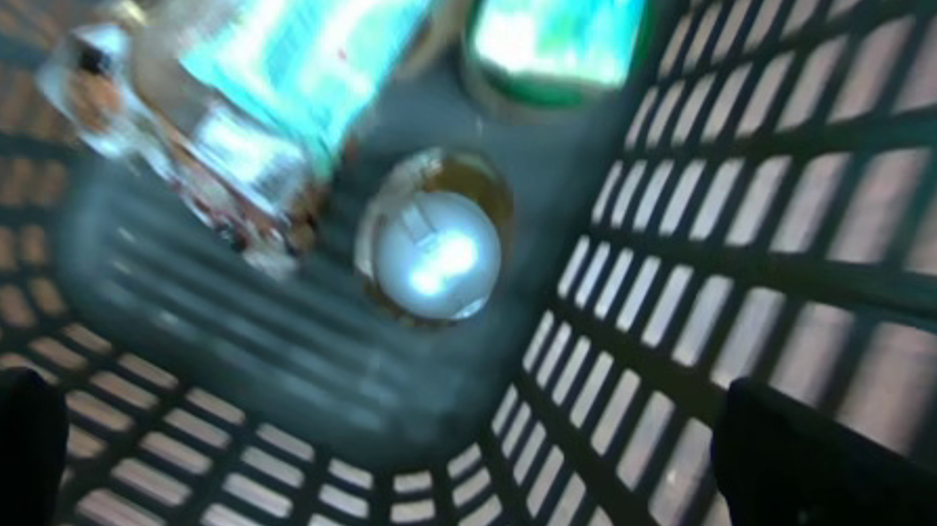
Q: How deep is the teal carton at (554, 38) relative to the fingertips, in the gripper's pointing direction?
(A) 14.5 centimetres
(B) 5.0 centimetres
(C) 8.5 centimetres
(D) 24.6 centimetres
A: A
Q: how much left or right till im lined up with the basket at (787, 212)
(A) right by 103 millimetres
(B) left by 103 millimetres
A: A
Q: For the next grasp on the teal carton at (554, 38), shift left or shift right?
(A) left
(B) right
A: B
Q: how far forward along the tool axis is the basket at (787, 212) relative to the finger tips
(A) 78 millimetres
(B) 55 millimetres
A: A
